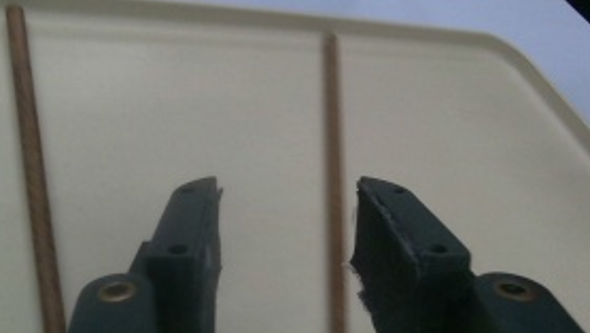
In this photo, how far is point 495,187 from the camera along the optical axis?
0.872 feet

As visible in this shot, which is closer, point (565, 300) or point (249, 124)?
point (249, 124)

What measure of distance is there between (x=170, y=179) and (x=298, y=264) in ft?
0.192

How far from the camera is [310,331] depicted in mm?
162

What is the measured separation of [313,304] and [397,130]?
0.122 meters

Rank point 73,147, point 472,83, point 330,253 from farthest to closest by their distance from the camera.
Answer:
1. point 472,83
2. point 330,253
3. point 73,147

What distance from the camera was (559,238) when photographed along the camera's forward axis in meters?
0.265

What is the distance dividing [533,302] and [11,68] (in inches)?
7.24

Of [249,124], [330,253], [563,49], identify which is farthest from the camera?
[563,49]

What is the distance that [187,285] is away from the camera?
0.243ft

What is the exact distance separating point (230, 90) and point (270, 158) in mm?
40

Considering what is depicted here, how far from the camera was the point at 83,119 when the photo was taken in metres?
0.169

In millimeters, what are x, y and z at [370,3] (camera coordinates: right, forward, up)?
(52, 339, 116)

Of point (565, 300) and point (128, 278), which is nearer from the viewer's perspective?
point (128, 278)

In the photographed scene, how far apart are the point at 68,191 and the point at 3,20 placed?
0.087m

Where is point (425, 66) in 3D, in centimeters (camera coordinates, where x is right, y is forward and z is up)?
(8.3, 31.0, 6.4)

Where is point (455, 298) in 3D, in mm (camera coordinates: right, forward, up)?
(24, 73, -20)

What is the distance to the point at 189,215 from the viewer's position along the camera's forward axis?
86 mm

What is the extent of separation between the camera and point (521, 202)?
0.881ft

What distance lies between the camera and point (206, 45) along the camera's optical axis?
0.745 feet

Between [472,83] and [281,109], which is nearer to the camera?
[281,109]

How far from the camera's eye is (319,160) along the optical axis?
21.5cm
